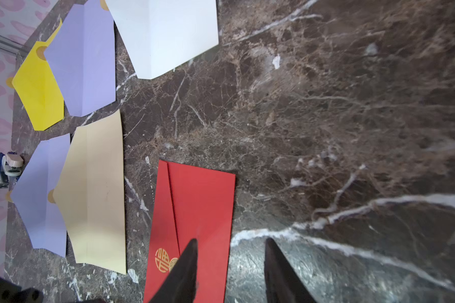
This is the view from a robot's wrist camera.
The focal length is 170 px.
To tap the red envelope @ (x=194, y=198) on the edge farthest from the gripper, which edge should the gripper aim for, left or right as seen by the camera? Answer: Left.
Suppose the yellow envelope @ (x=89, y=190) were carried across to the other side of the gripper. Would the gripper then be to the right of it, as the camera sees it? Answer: No.
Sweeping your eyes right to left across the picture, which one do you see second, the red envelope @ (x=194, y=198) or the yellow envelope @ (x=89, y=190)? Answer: The yellow envelope.
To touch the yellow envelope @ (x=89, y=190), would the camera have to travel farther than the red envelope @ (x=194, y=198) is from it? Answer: Yes.
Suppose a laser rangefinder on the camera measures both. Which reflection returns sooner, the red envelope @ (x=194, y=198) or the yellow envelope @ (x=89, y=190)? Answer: The red envelope.
